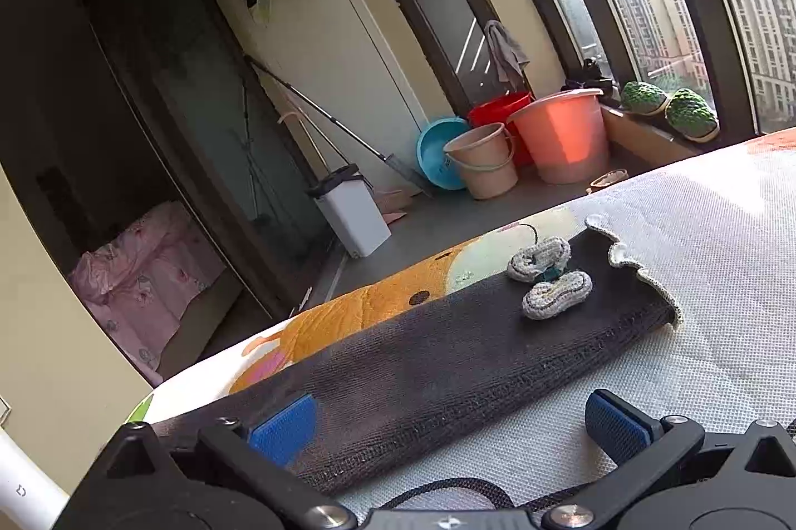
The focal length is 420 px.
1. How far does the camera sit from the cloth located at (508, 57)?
Approx. 181.1 cm.
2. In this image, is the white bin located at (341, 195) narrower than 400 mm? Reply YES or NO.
YES.
